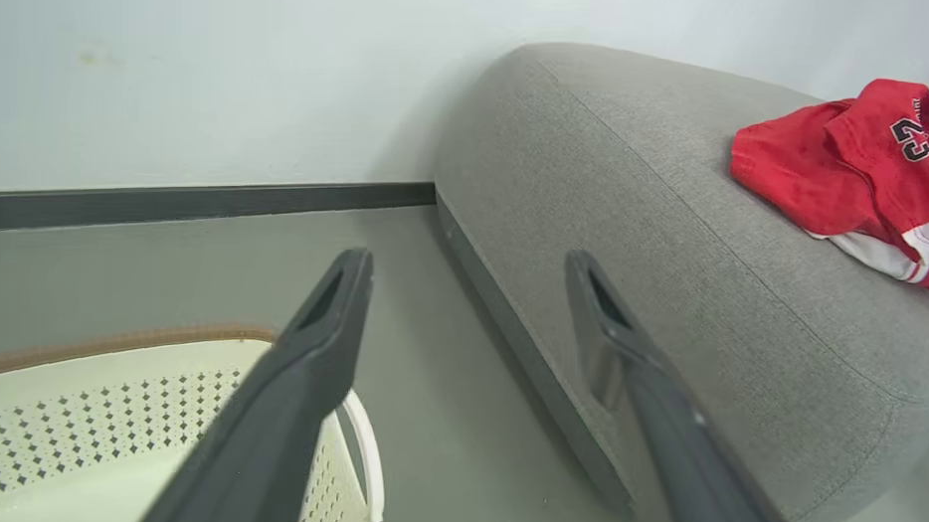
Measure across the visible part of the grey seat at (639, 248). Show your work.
Actual span ≈ 52.4 cm
Endpoints: (452, 121), (927, 443)
Span in pixels = √((927 − 452)² + (443 − 121)²) = 574 px
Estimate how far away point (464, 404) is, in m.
0.56
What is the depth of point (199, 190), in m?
0.57
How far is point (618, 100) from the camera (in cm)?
47.6
